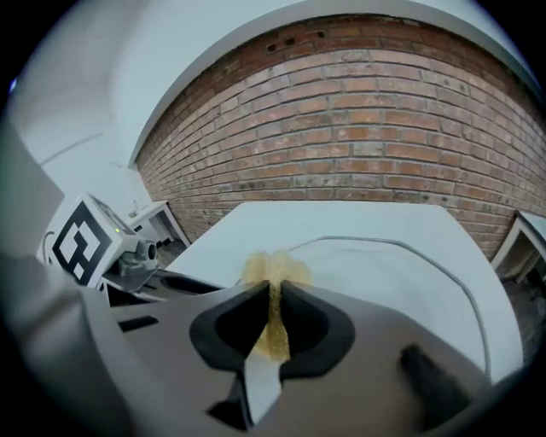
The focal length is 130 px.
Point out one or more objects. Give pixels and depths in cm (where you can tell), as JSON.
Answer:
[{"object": "sponge", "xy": [275, 271], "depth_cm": 11.3}, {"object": "lid", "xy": [401, 281]}]

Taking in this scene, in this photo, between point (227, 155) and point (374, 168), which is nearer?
point (374, 168)

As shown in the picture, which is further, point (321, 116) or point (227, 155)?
point (227, 155)

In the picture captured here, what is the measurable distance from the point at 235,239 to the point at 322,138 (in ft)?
1.52

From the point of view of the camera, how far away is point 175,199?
1135 mm

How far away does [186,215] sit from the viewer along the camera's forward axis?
1.20m

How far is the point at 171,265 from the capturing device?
297 mm

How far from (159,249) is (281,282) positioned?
2.93 m

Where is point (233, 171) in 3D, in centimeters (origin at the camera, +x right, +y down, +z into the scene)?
(-22.8, -25.7, 66.5)

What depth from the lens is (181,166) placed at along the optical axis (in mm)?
834

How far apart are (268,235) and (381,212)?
34.0 centimetres

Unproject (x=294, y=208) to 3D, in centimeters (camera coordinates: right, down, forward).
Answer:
(6.9, -3.2, 44.0)

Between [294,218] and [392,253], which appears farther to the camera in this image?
[294,218]

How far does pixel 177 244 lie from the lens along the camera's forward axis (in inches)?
76.16

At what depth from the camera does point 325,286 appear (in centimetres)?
19.0

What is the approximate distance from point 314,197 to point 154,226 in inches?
103.00

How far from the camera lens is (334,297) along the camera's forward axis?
7.4 centimetres

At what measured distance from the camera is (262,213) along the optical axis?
452 millimetres
